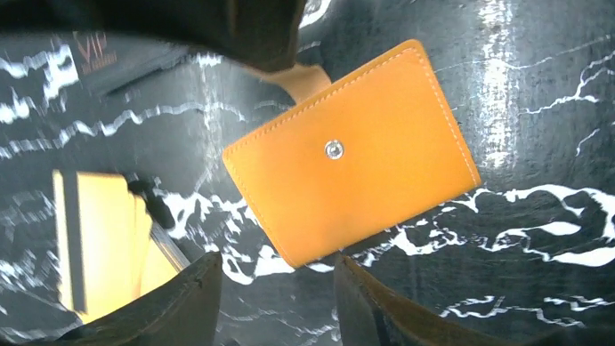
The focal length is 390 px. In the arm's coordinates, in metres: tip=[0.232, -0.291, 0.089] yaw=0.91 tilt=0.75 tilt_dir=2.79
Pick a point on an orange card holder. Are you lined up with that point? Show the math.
Orange card holder: pixel (358, 160)
Spot straight below the gripper: (304, 235)
Gap right in the picture ≈ 0.026 m
Gap up in the picture ≈ 0.038 m
Picture right, in the arm's axes = (cos(yaw), sin(yaw)) = (cos(0.91), sin(0.91)) = (0.614, 0.790)
Picture up, in the arm's axes = (-sin(yaw), cos(yaw)) = (-0.790, 0.614)
Move = gap right × picture right + gap up × picture up = 0.026 × (0.614, 0.790) + 0.038 × (-0.790, 0.614) = (-0.014, 0.044) m
New position = tip + move = (0.232, -0.291) + (-0.014, 0.044) = (0.218, -0.247) m
Distance to move = √((-0.014)² + 0.044²) = 0.046 m
Lined up (within 0.02 m)? 0.046 ≥ 0.02, so no
